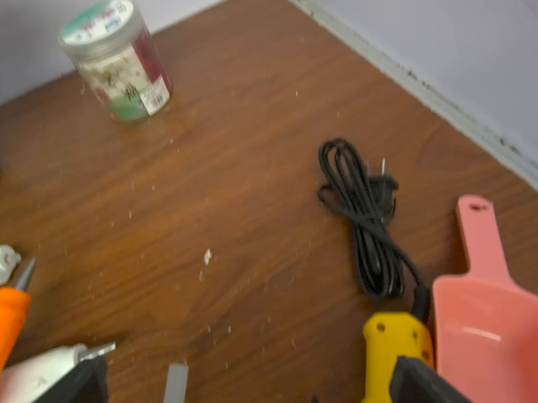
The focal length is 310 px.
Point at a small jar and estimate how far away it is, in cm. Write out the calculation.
Location: (108, 46)
Opposite edges: (87, 84), (151, 41)
Size in pixels = sqrt((151 - 87)^2 + (84 - 41)^2) = 77 px
True size ≈ 7.9 cm
Depth = focal length * true size / size in pixels = 310 * 7.9 / 77 = 31.8 cm
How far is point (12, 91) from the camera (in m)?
0.460
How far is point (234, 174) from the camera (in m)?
0.284
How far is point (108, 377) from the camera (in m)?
0.208
